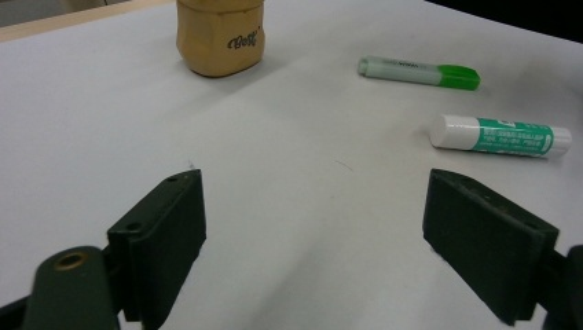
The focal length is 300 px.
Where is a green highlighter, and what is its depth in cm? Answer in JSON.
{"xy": [458, 77], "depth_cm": 29.4}
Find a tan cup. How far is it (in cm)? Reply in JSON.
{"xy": [222, 35], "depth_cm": 25.3}
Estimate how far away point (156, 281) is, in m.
0.065
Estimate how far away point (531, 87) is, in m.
0.320
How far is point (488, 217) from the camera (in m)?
0.073
